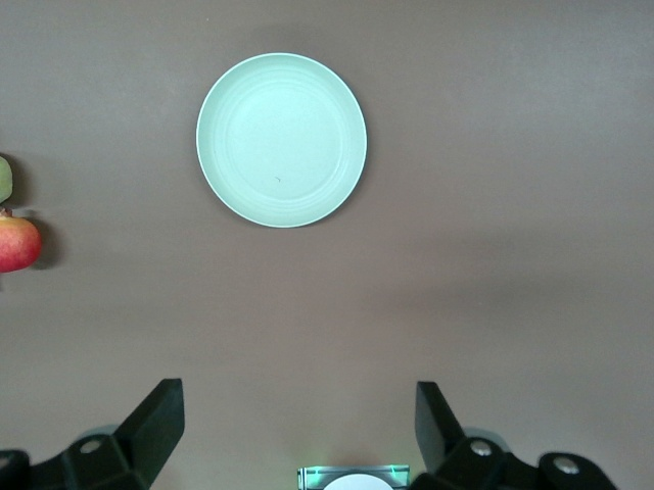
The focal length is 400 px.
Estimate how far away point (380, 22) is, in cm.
51.3
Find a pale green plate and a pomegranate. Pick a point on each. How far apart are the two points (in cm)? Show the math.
Pale green plate: pixel (282, 140), depth ≈ 54.1 cm
Pomegranate: pixel (18, 235), depth ≈ 52.7 cm
Gap in the image plane ≈ 37.7 cm
Depth gap = 54.1 − 52.7 = 1.4 cm
Total distance = √(gap in the image plane² + depth gap²) = √(37.7² + 1.4²) = 37.7 cm
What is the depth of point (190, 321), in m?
0.610
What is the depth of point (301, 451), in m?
0.663
